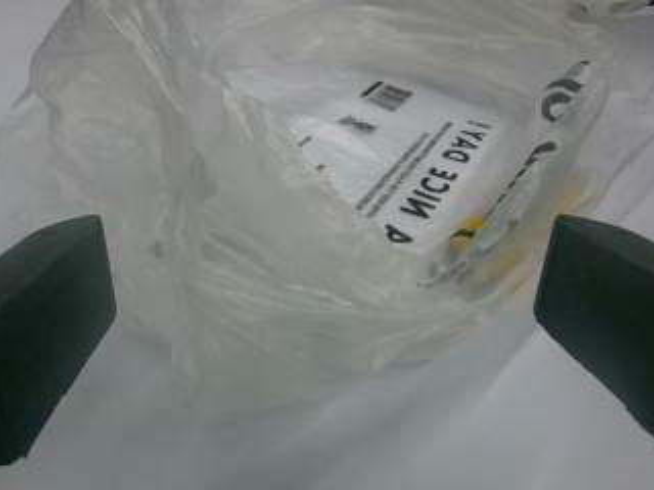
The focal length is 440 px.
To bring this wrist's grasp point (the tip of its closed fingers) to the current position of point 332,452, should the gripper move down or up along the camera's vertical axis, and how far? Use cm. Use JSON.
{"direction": "down", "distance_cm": 5.8}

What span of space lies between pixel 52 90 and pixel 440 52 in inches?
10.83

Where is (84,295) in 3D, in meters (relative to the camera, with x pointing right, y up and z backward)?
(-0.042, -0.009, -0.074)

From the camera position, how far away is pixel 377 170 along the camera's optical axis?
24.3 centimetres

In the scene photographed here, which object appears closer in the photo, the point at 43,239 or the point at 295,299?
the point at 43,239

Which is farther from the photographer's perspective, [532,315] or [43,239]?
[532,315]

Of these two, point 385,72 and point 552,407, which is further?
point 385,72

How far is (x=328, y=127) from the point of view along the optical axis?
265 mm

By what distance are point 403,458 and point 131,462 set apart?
0.083 m

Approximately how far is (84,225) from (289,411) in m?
0.094

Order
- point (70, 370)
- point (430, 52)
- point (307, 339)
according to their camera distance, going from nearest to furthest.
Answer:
point (70, 370), point (307, 339), point (430, 52)

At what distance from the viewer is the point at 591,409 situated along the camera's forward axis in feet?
0.541

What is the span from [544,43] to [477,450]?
255 millimetres

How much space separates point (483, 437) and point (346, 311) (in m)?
0.070

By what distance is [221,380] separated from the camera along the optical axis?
10.6 centimetres

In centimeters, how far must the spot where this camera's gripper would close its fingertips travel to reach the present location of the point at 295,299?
1.4

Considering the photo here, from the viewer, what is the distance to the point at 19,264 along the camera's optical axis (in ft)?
0.211

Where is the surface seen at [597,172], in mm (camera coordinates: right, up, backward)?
(131, 35, -225)

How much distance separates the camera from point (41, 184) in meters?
0.158

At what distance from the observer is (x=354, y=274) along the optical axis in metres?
0.141

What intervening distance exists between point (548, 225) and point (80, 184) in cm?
18.2

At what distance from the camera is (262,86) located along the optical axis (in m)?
0.286

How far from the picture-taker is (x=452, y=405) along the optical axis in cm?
15.7

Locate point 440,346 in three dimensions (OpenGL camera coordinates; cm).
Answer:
(4.0, -3.6, -16.1)

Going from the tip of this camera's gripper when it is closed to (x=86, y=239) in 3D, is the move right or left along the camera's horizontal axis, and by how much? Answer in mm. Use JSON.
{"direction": "left", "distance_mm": 44}

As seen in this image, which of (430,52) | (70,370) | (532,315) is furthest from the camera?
(430,52)

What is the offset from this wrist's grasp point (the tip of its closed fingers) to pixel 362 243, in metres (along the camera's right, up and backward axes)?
(0.010, 0.007, -0.035)
